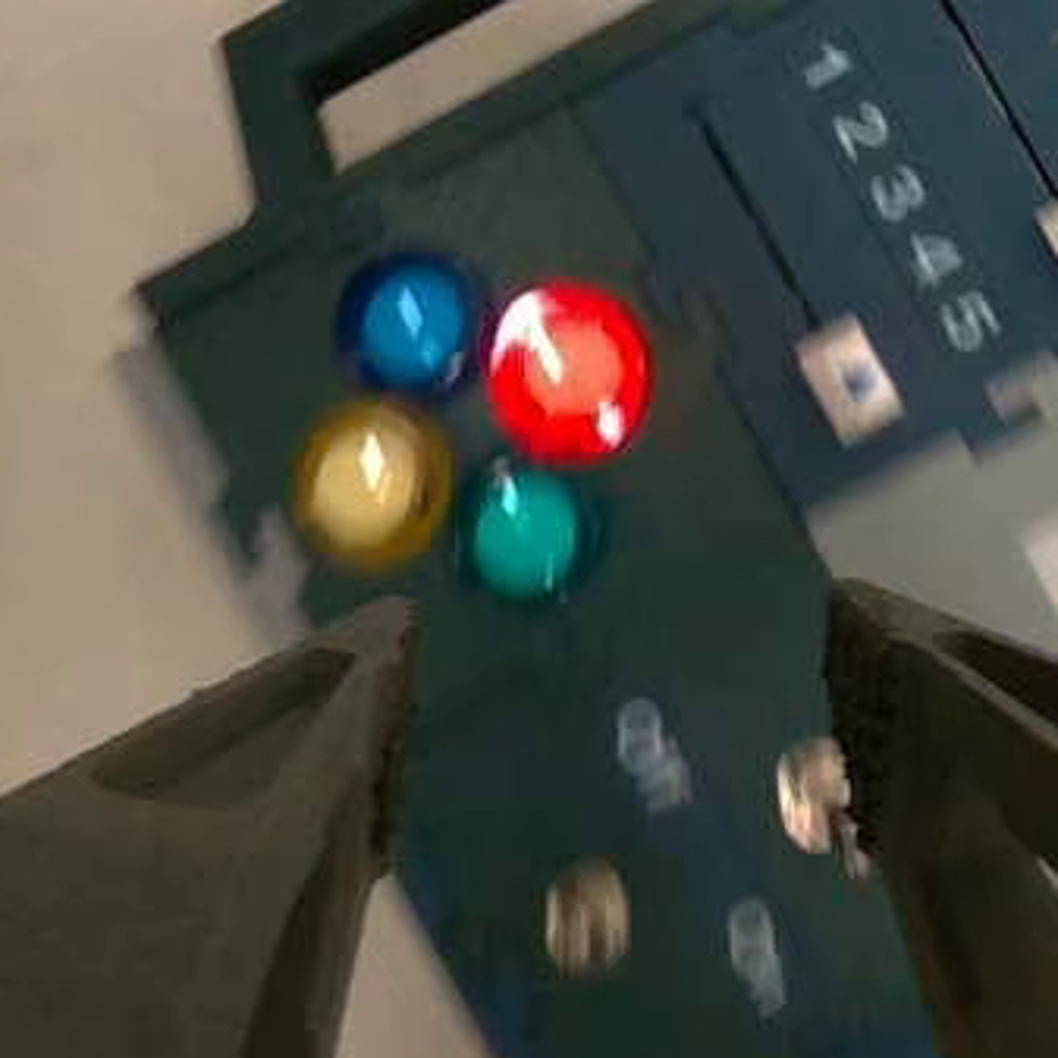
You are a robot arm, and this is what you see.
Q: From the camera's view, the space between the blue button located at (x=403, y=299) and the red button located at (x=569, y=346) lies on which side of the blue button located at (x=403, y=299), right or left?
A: right
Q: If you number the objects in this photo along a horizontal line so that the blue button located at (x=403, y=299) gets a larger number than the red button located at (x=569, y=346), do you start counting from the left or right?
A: right
